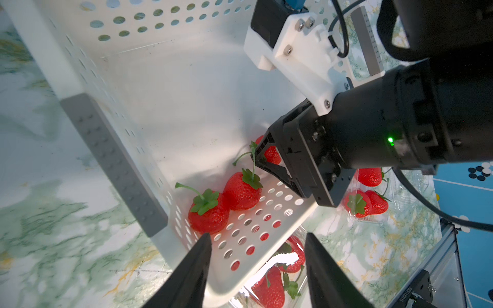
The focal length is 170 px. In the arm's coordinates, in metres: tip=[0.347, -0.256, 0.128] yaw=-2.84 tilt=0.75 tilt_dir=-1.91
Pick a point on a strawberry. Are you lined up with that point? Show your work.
Strawberry: at (209, 209)
Where the gripper would land, going straight down: (212, 209)
Offset right in the image ≈ -0.002 m
Offset up in the image ≈ 0.002 m
Image right, in the arm's axes = (cos(yaw), sin(yaw)) = (cos(-2.84), sin(-2.84)) = (-0.955, -0.297)
Image up, in the arm's axes = (-sin(yaw), cos(yaw)) = (0.297, -0.955)
Move = offset right · image right + offset up · image up = -0.002 · (-0.955, -0.297) + 0.002 · (0.297, -0.955) = (0.003, -0.001) m
New position = tip + move = (0.347, -0.256) + (0.003, -0.001) = (0.350, -0.257) m
Length of the move = √(0.003² + (-0.001)²) = 0.003 m
Lined up (within 0.02 m)? 0.003 < 0.02, so yes
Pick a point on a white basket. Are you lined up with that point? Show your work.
White basket: at (187, 100)
Where the gripper would land, going straight down: (212, 209)
Offset right in the image ≈ -0.023 m
Offset up in the image ≈ 0.106 m
Image right, in the arm's axes = (cos(yaw), sin(yaw)) = (cos(-2.84), sin(-2.84)) = (-0.955, -0.297)
Image up, in the arm's axes = (-sin(yaw), cos(yaw)) = (0.297, -0.955)
Move = offset right · image right + offset up · image up = -0.023 · (-0.955, -0.297) + 0.106 · (0.297, -0.955) = (0.053, -0.094) m
New position = tip + move = (0.347, -0.256) + (0.053, -0.094) = (0.400, -0.350) m
Length of the move = √(0.053² + (-0.094)²) = 0.108 m
Lined up (within 0.02 m)? 0.108 ≥ 0.02, so no
